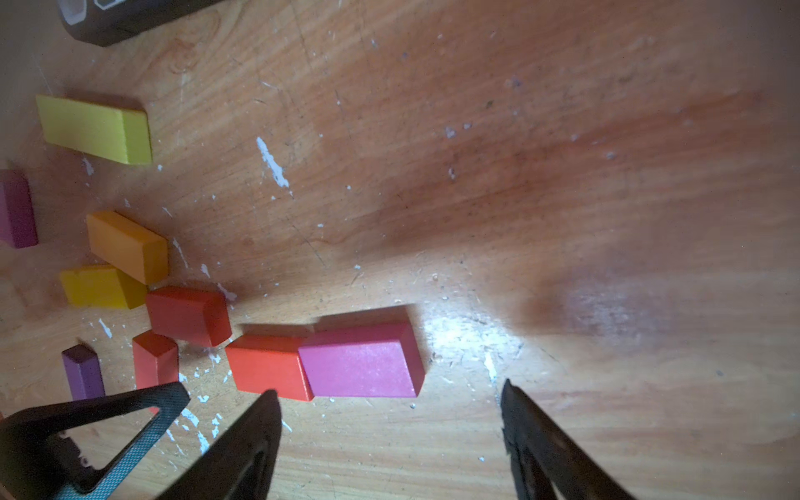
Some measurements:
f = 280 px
Of the bright yellow block near 96,129 and the magenta block near 365,361, the fingertips are closer to the magenta block.
The axial distance from the jaws to the red-orange block near 187,313 is 78mm.
To be in line with the red-orange block near 187,313, the fingertips should slide 131mm left.
The horizontal offset in the image from the tool tip to the orange block near 262,358 is 75mm left.
